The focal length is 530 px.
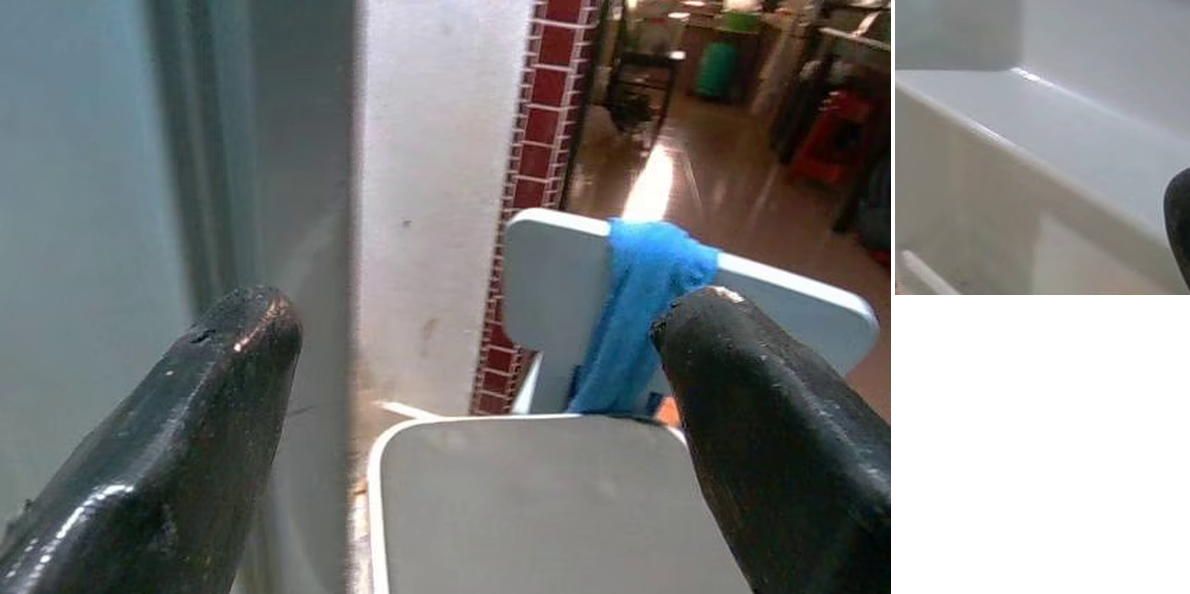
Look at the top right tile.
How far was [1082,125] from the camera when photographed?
33.0 centimetres

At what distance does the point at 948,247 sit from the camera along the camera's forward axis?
567 mm

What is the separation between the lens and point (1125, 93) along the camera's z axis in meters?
0.322

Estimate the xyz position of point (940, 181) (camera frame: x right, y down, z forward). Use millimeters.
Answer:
(-98, 33, 503)

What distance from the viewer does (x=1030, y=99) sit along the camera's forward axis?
13.90 inches

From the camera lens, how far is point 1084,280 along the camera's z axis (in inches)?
17.66

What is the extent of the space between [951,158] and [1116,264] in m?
0.184

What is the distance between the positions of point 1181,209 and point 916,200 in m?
0.421

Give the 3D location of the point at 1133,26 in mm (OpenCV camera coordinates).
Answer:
(48, -65, 297)

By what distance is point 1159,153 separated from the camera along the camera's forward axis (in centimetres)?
30.5

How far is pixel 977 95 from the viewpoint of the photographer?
0.360 m

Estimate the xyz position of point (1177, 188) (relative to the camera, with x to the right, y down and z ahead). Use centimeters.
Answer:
(2.5, 0.8, 10.6)

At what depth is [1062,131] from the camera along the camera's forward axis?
1.074 ft

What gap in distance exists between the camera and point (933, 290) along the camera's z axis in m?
0.537
